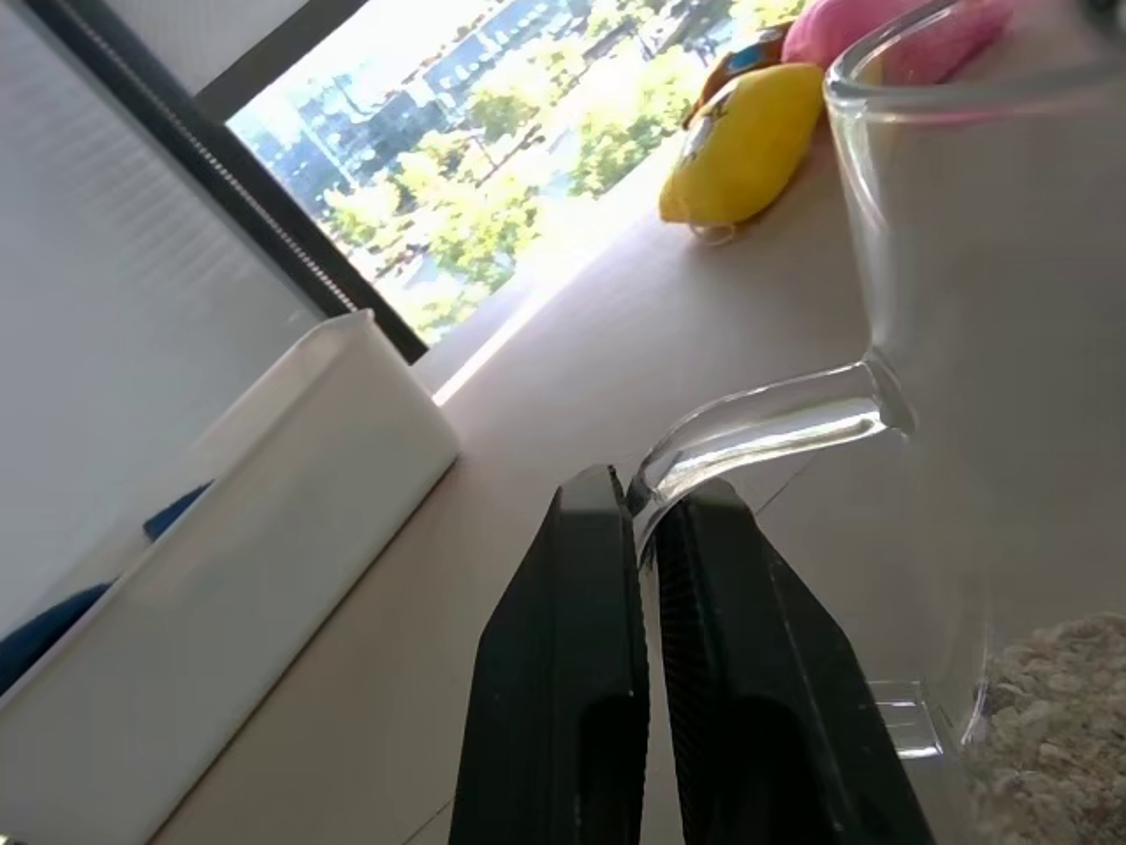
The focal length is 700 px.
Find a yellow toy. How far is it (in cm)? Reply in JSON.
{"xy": [748, 139], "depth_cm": 36.0}
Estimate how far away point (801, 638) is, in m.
0.066
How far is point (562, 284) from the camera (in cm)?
50.9
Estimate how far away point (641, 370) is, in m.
0.332
